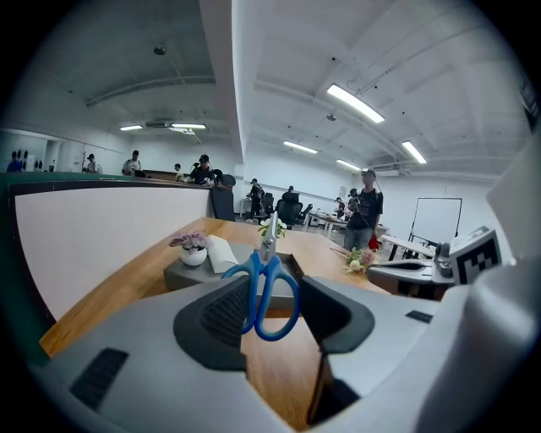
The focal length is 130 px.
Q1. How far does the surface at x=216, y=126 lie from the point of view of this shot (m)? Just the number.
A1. 3.81

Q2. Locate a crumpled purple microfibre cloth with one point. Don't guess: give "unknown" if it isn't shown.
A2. unknown

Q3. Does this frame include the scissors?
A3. Yes

